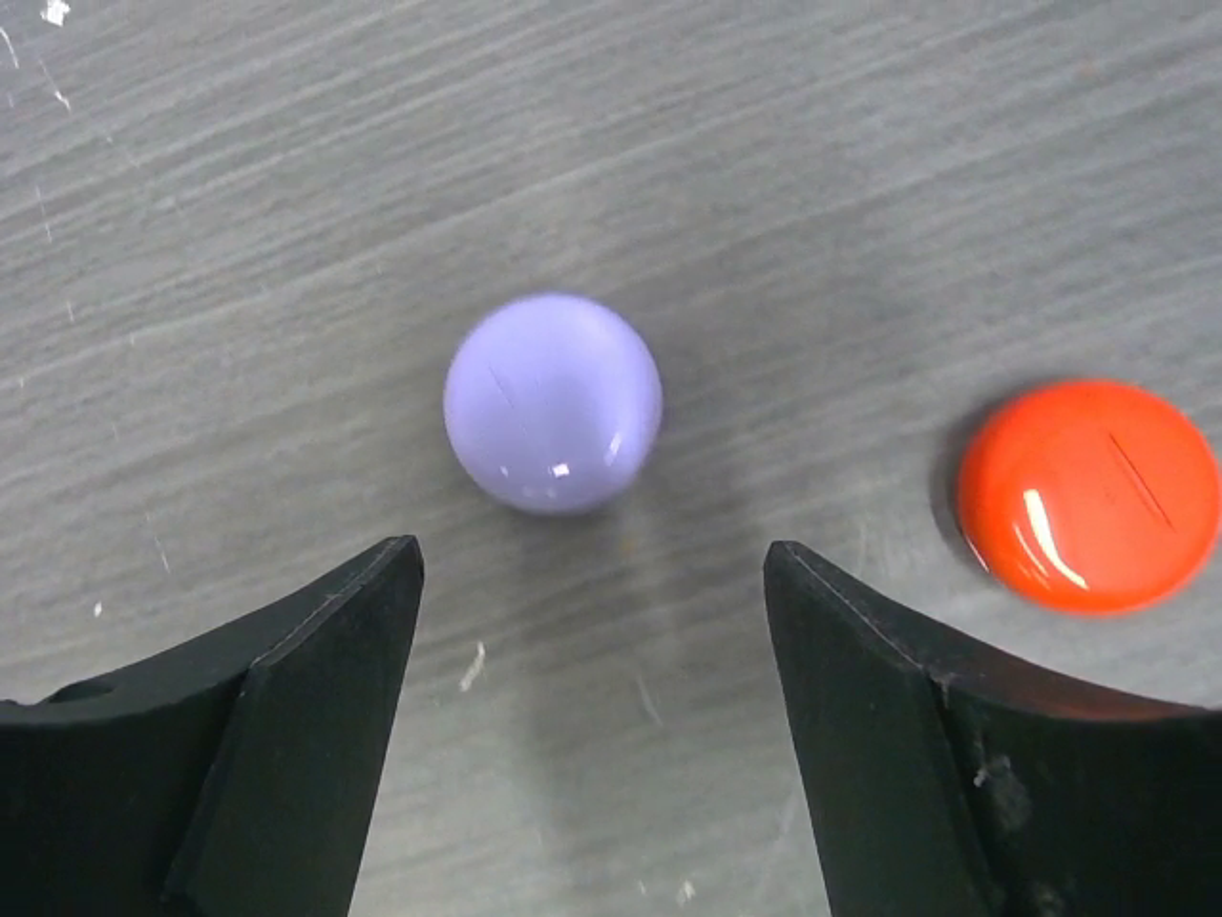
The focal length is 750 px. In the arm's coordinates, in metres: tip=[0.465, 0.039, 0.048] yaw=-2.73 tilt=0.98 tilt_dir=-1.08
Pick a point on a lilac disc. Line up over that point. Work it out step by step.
Lilac disc: pixel (554, 386)
Going straight down, the gripper lands at: (606, 554)
Error right in the image ≈ -0.009 m
Error up in the image ≈ 0.036 m
Image right, in the arm's axes = (cos(yaw), sin(yaw)) = (cos(-2.73), sin(-2.73)) = (-0.916, -0.400)
Image up, in the arm's axes = (-sin(yaw), cos(yaw)) = (0.400, -0.916)
Move = error right * image right + error up * image up = -0.009 * (-0.916, -0.400) + 0.036 * (0.400, -0.916) = (0.023, -0.029) m
New position = tip + move = (0.465, 0.039) + (0.023, -0.029) = (0.488, 0.010) m
Distance to move = sqrt(0.023^2 + (-0.029)^2) = 0.037 m
Already lined up (within 0.02 m)? 0.037 >= 0.02, so no
